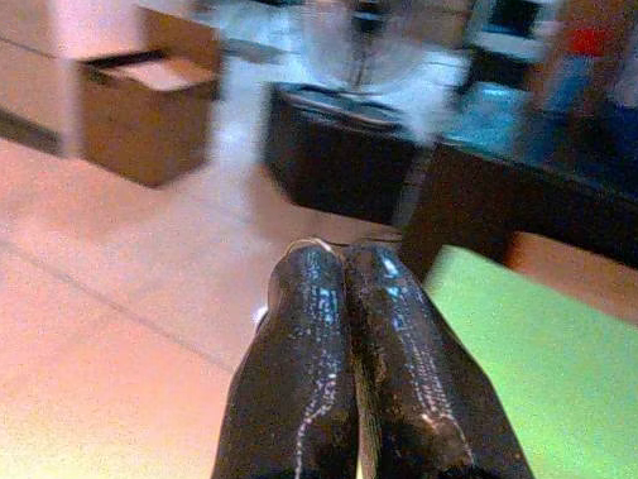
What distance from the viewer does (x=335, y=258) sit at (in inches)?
3.52

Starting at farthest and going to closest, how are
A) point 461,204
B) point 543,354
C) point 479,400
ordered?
point 461,204, point 543,354, point 479,400

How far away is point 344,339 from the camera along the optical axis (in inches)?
2.74

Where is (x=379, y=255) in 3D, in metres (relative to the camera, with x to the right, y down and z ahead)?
(0.010, 0.003, 0.086)

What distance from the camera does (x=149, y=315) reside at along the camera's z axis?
104.9cm

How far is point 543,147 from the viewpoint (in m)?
0.83

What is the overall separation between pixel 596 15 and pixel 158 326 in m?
1.01

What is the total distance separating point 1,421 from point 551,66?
1.17m

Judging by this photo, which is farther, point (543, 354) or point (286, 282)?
point (543, 354)

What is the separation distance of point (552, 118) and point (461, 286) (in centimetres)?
58.6

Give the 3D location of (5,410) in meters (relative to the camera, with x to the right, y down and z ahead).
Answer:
(-0.524, 0.285, 0.833)

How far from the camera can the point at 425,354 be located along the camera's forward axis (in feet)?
0.21

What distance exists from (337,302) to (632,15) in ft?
3.48

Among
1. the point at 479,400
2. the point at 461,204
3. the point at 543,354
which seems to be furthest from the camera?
the point at 461,204

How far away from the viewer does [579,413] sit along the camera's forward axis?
0.40 meters

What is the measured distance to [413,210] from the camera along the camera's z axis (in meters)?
0.88

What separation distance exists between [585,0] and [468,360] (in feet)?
3.50

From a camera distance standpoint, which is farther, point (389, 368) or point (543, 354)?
point (543, 354)

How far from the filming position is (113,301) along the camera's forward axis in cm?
105.9

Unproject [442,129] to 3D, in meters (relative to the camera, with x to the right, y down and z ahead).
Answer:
(0.201, -0.178, 0.838)

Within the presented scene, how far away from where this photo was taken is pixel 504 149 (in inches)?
31.74

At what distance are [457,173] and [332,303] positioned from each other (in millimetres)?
786

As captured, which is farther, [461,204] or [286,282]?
[461,204]
